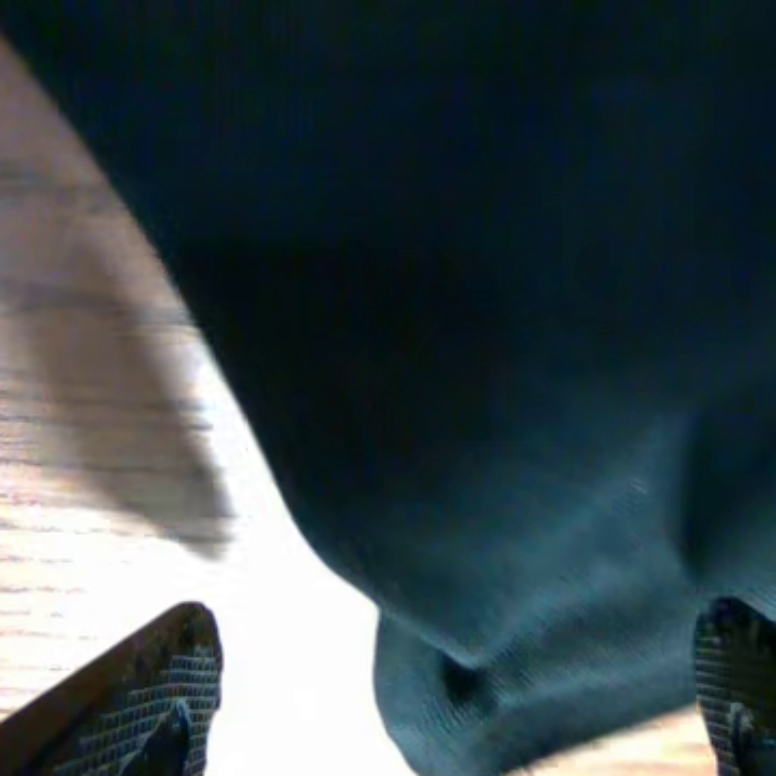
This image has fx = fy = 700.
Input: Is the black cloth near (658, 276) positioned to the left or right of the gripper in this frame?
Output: right
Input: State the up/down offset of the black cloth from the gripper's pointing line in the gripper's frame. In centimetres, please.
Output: 4.8 cm up
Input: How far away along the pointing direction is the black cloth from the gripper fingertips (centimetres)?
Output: 0.9 cm
